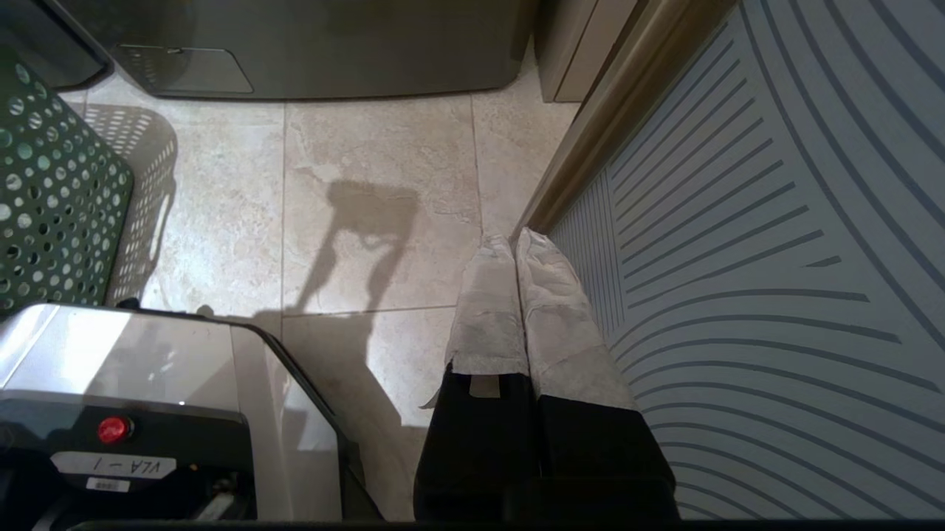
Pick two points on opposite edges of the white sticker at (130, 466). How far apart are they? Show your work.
True size ≈ 12.1 cm
Edge pixels: (51, 461), (174, 469)
Size in the image = √((174 − 51)² + (469 − 461)²) = 123 px
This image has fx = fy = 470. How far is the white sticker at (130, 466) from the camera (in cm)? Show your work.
Distance = focal length × true size / size in the image = 470 × 12.1 / 123 = 46.2 cm
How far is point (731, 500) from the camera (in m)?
0.245
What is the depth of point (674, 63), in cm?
25.1
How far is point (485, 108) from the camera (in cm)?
89.3
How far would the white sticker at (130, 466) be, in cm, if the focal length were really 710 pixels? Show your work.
Distance = focal length × true size / size in the image = 710 × 12.1 / 123 = 69.8 cm
